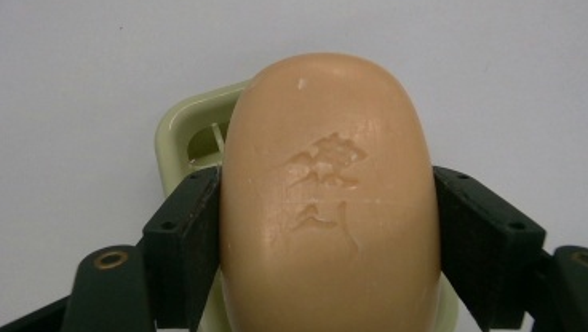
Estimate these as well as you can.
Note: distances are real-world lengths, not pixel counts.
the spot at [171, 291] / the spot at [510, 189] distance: 15.6 cm
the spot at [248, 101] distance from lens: 8.8 cm
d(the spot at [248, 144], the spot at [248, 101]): 1.3 cm
